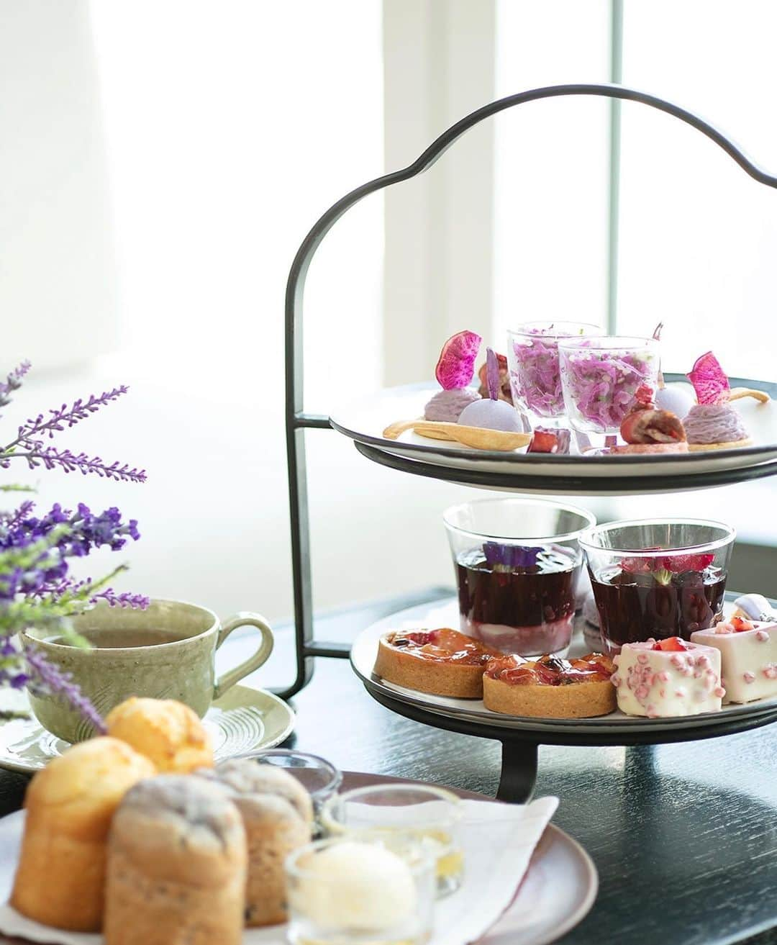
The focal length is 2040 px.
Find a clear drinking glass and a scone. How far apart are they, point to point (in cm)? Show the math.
Clear drinking glass: at (516, 571), depth ≈ 93.7 cm
Scone: at (73, 833), depth ≈ 70.6 cm
Gap across the image ≈ 18.6 cm
Depth gap = 93.7 - 70.6 = 23.1 cm
Straight-line distance = sqrt(gap across the image^2 + depth gap^2) = sqrt(18.6^2 + 23.1^2) = 29.7 cm
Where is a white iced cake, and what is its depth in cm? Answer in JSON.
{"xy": [668, 679], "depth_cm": 86.4}
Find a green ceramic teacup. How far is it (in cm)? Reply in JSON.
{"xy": [142, 658], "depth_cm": 87.3}
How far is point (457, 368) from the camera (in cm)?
97.5
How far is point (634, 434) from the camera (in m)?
0.872
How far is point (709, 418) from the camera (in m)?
0.892
